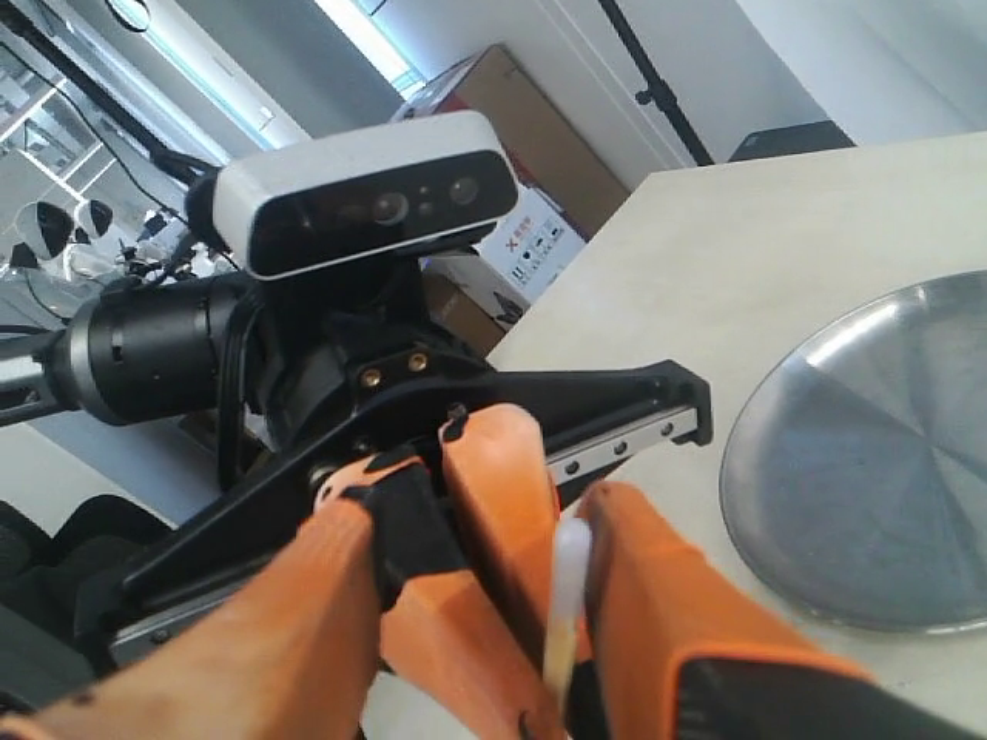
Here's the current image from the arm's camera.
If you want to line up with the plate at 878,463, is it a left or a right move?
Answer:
right
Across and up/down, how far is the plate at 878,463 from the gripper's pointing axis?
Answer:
Move 0.247 m right and 0.170 m down.
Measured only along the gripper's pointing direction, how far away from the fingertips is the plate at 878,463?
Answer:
Around 0.318 m forward.
